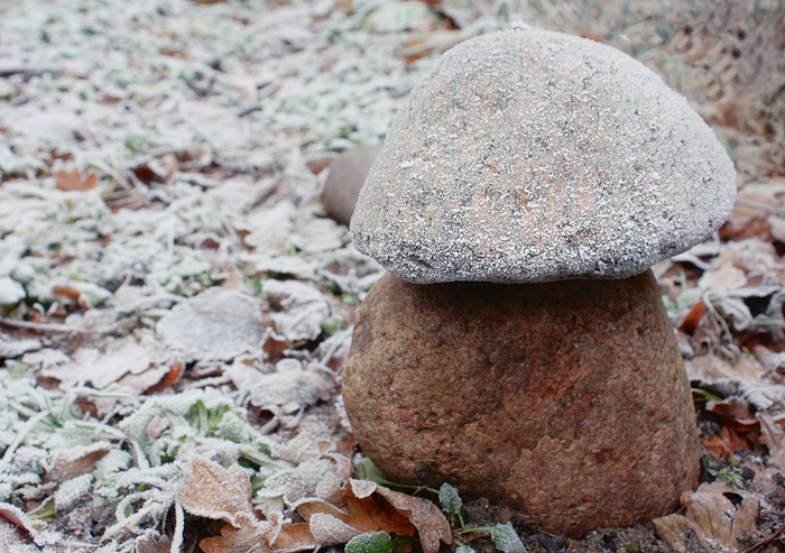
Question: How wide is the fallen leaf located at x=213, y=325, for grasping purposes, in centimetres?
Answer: 6.0

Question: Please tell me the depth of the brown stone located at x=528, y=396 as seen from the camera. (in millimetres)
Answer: 494

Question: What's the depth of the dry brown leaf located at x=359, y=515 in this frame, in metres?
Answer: 0.507

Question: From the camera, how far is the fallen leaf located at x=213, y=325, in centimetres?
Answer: 71.3

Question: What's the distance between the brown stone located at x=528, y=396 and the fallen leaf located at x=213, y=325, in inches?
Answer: 12.6

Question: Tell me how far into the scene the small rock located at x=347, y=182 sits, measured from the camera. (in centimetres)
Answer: 88.3

